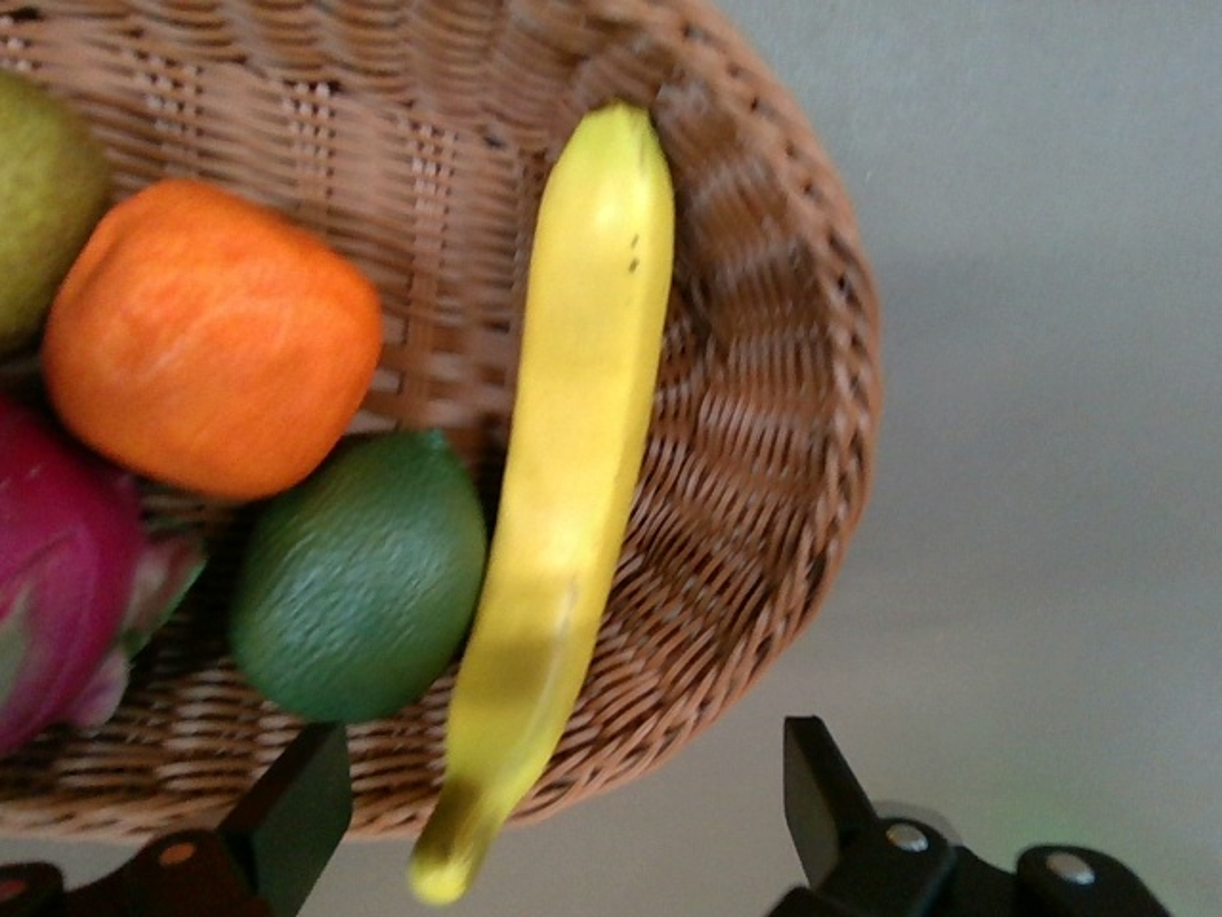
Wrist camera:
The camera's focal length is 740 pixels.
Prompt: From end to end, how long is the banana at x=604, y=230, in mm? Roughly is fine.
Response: around 185 mm

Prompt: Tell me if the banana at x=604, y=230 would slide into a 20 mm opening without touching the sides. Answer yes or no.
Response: no

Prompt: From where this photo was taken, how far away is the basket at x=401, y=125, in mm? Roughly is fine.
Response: around 204 mm

